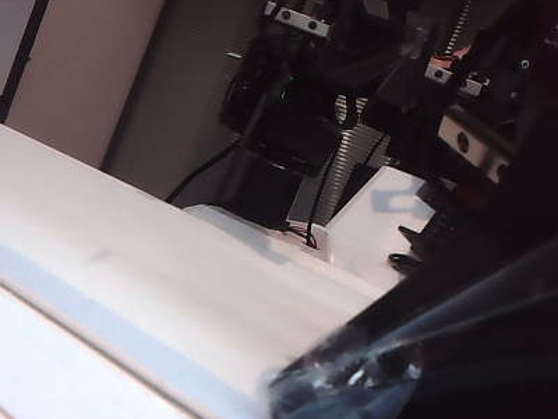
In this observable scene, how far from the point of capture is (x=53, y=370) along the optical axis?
114 mm

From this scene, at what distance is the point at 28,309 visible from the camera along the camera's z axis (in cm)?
12.0

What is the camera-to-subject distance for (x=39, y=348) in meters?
0.117

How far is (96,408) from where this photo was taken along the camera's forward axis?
0.108 metres

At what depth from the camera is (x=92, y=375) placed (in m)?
0.111
